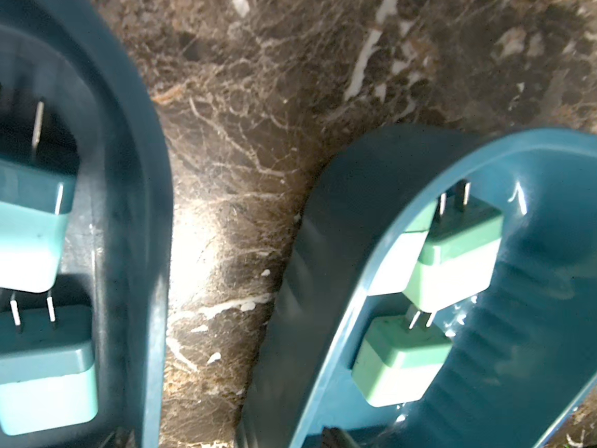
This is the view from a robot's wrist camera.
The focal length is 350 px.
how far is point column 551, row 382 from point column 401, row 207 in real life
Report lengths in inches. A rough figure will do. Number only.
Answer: 6
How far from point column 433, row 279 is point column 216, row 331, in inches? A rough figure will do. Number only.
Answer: 4
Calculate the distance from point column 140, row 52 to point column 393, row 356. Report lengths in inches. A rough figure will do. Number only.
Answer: 7
